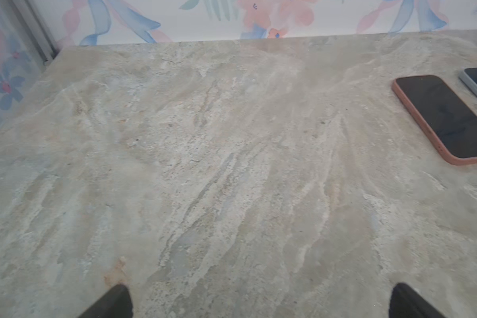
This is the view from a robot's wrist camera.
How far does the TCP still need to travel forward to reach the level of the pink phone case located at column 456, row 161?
195 mm
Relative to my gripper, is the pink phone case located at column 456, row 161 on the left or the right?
right
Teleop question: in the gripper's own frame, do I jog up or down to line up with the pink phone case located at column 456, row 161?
down
